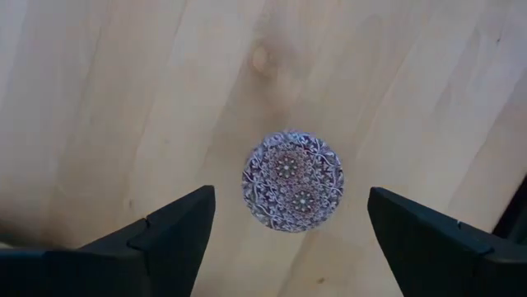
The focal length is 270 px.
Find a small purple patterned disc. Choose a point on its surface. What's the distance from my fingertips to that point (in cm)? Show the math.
Where the fingertips would meet: pixel (290, 197), depth ≈ 11.0 cm
Small purple patterned disc: pixel (293, 179), depth ≈ 16.2 cm
Ahead = object depth - fingertip depth = 16.2 - 11.0 = 5.2 cm
Right of the fingertips ≈ 0.7 cm
Down from the fingertips ≈ -0.2 cm
Distance = sqrt(ahead^2 + right^2 + down^2) = sqrt(5.2^2 + 0.7^2 + (-0.2)^2) = 5.3 cm
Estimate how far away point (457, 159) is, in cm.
20.1
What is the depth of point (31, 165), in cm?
19.2
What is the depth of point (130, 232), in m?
0.066
